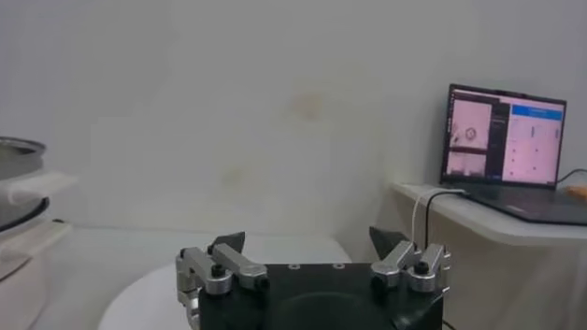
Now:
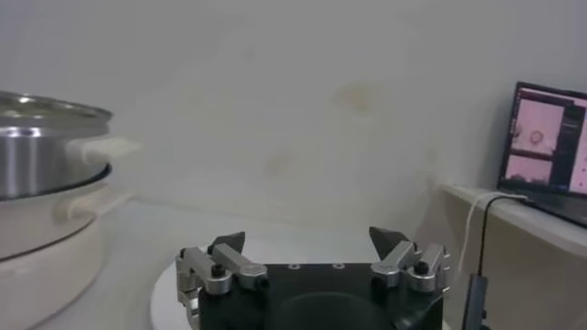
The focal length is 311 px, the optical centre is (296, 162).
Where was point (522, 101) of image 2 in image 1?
[455, 101]
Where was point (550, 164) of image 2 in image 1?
[484, 157]
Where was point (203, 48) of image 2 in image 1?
[146, 67]
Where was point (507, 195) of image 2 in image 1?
[446, 190]
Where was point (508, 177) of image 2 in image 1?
[448, 172]
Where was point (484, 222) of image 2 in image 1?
[426, 217]
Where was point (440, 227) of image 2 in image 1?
[393, 224]
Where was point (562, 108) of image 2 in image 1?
[490, 106]
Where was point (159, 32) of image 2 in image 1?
[98, 53]
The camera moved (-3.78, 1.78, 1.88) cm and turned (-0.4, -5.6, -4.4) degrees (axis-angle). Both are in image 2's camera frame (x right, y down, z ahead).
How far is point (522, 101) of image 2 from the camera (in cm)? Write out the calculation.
Match in image 1: (455, 101)
Lens distortion: small
Corrected for the turn = (455, 101) rotated by (0.4, 5.6, 4.4) degrees = (500, 109)
Parallax in x = 500 - 522 = -22 px
Pixels from centre = 500 - 296 = 204 px
Depth = (focal length × move right - pixels from centre × move ahead) / parallax = (311 × (-3.78) - 204 × 1.88) / (-22) = (-1175.58 - 383.52) / (-22) = -1559.1 / (-22) = 70.9 cm
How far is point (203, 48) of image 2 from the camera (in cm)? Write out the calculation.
Match in image 1: (146, 67)
Lens distortion: small
Corrected for the turn = (146, 67) rotated by (0.4, 5.6, 4.4) degrees = (189, 59)
Parallax in x = 189 - 203 = -14 px
Pixels from centre = 189 - 296 = -107 px
Depth = (focal length × move right - pixels from centre × move ahead) / parallax = (311 × (-3.78) - (-107) × 1.88) / (-14) = (-1175.58 - (-201.16)) / (-14) = -974.42 / (-14) = 69.6 cm
